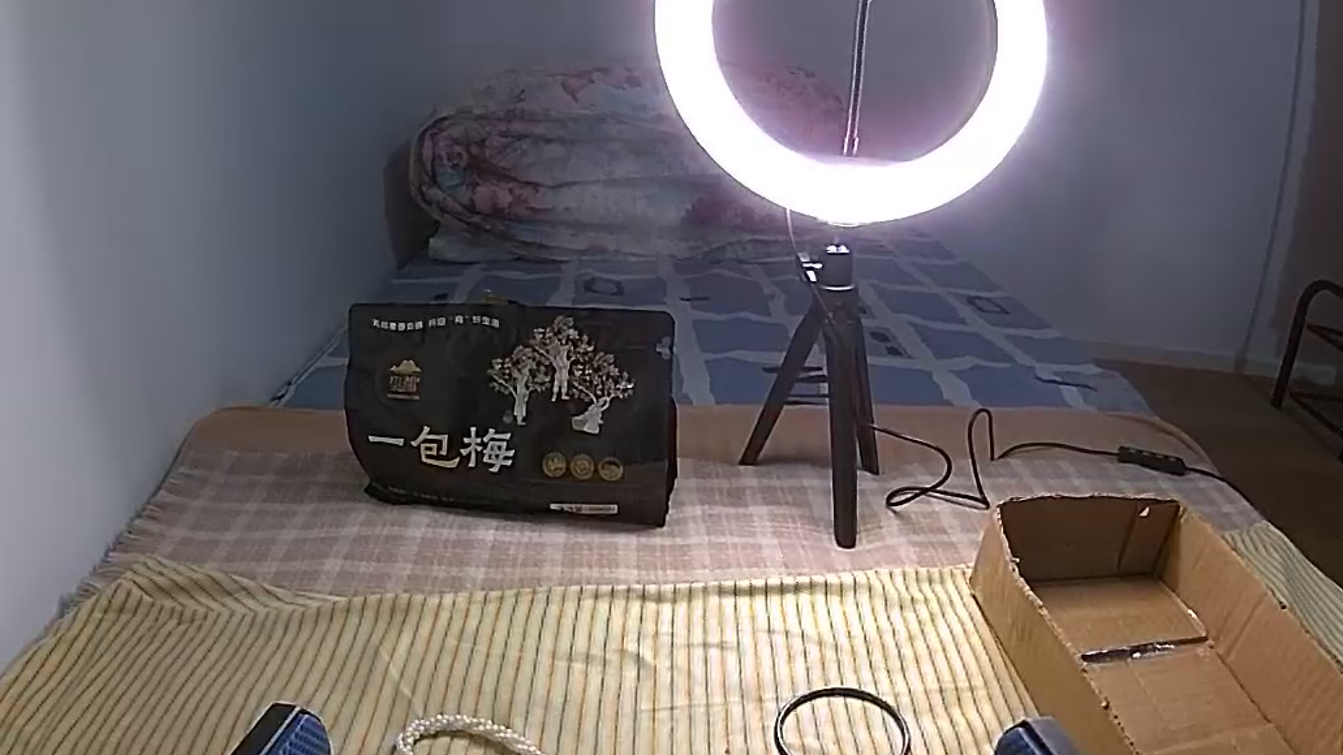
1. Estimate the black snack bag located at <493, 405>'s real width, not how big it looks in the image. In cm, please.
14.4 cm
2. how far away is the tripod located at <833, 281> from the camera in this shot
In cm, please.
52.6 cm
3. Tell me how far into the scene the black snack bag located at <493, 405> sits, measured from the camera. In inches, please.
21.4 in
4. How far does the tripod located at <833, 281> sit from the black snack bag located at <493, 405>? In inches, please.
9.8 in
